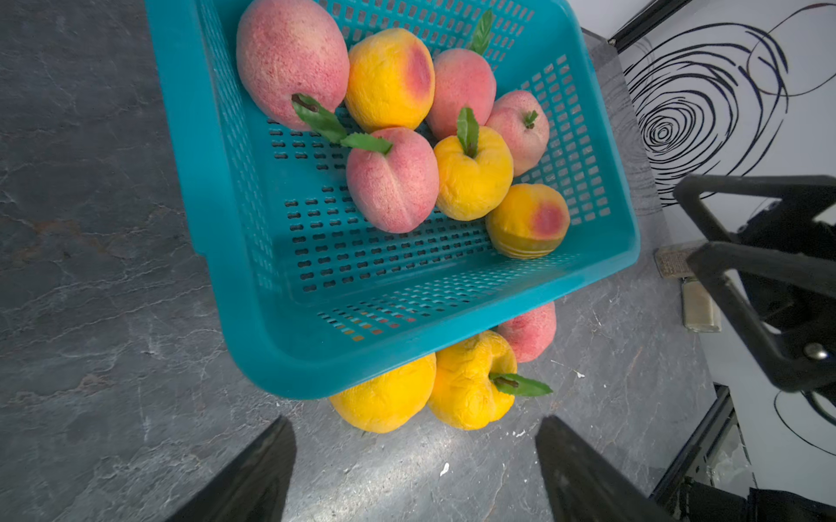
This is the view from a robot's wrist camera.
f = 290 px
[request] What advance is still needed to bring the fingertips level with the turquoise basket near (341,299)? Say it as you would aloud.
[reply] thirteen centimetres
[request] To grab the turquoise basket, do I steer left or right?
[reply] left
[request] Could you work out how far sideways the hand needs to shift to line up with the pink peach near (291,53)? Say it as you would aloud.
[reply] left seven centimetres
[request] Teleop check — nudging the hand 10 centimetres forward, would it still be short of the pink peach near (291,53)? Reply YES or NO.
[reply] YES
